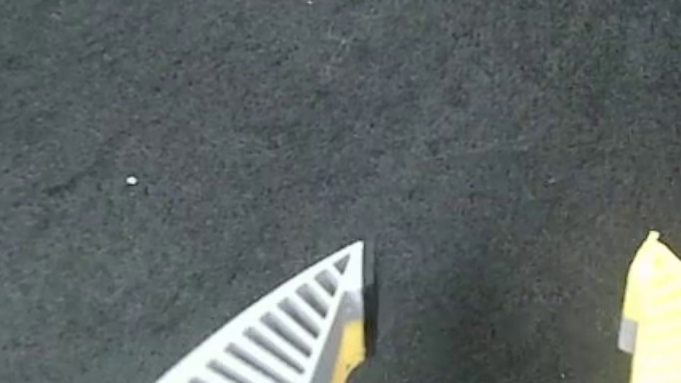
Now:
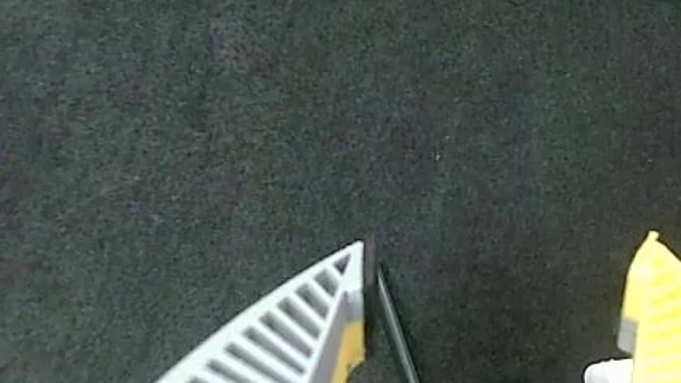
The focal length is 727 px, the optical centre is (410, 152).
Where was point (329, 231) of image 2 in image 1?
hidden
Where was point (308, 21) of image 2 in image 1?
out of view
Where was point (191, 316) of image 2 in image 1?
[529, 301]
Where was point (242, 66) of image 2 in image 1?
[646, 76]
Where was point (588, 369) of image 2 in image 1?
out of view
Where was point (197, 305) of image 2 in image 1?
[538, 293]
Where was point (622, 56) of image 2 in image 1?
out of view
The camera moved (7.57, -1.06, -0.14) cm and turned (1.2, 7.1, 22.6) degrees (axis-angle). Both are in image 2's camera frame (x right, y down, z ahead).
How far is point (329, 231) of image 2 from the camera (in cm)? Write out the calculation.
Same point in image 1: hidden, so can't triangulate
Depth ≈ 19.6 cm
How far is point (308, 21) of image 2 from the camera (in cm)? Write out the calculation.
Same point in image 1: out of view, so can't triangulate
Depth ≈ 21.5 cm
